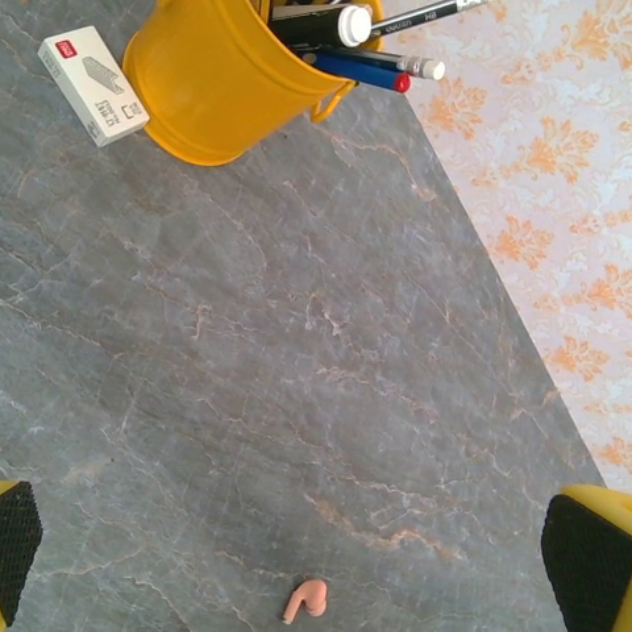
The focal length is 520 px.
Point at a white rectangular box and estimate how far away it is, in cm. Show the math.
Pixel: (94, 84)
Opposite edges: (67, 99), (118, 68)
Size in the image = √((118 − 67)² + (99 − 68)²) = 60 px
True size ≈ 3.3 cm
Distance from the camera = focal length × true size ÷ size in the image = 520 × 3.3 ÷ 60 = 28.6 cm
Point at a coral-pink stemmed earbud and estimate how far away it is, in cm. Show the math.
Pixel: (314, 589)
Opposite edges: (287, 605), (325, 595)
Size in the image = √((325 − 287)² + (605 − 595)²) = 39 px
True size ≈ 2.5 cm
Distance from the camera = focal length × true size ÷ size in the image = 520 × 2.5 ÷ 39 = 33.3 cm
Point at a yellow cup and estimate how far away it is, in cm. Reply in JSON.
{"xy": [225, 73], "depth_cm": 24.3}
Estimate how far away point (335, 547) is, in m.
0.348
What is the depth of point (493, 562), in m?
0.456
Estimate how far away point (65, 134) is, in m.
0.273
